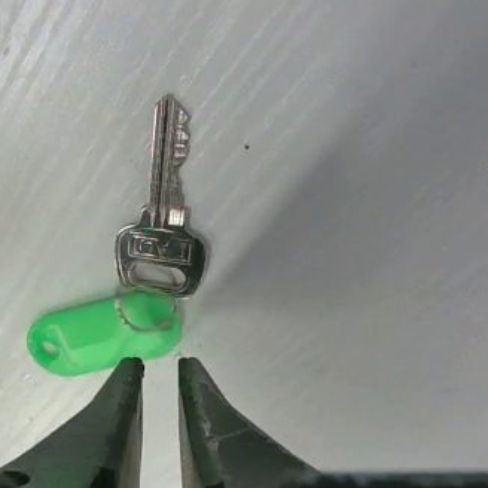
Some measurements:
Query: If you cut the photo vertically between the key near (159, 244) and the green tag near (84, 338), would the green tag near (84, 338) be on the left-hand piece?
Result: yes
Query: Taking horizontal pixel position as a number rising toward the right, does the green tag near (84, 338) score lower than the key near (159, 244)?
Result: yes
